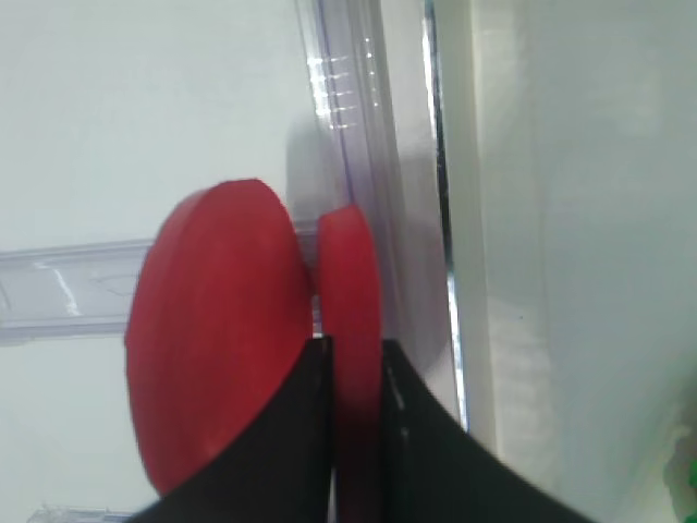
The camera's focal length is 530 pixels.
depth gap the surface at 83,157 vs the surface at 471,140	1.1 in
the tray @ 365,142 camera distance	6.1 in
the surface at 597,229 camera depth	5.9 in
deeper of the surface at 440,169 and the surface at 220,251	the surface at 440,169
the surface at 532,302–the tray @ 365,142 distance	2.8 in
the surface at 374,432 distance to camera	3.8 in
